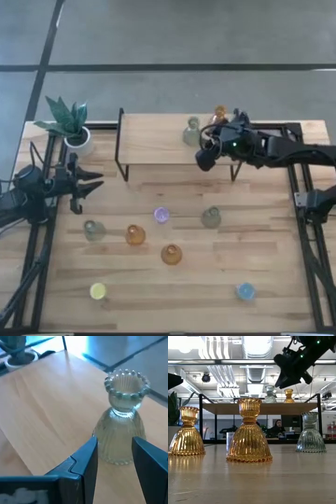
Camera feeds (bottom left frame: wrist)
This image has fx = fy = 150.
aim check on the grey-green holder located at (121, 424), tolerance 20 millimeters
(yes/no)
Yes.
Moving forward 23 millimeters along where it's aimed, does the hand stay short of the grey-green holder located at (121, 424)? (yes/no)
Yes.
